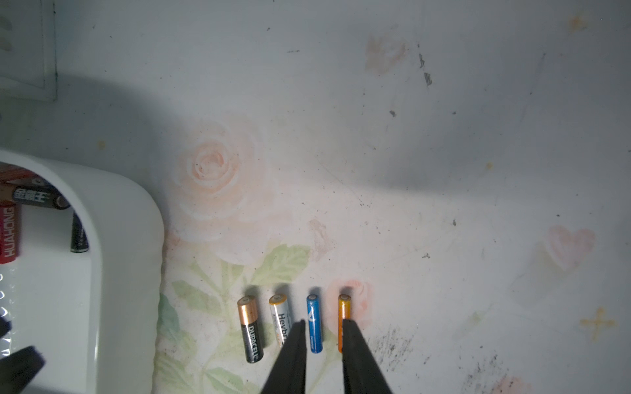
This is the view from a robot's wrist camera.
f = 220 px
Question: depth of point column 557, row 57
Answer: roughly 156 mm

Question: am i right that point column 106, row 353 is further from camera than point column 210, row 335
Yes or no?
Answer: no

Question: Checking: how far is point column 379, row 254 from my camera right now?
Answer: roughly 178 mm

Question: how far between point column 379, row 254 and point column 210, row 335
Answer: roughly 158 mm

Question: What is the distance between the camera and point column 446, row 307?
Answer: roughly 181 mm

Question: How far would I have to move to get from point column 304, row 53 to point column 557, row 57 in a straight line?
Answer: roughly 179 mm

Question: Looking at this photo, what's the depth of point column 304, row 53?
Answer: roughly 163 mm

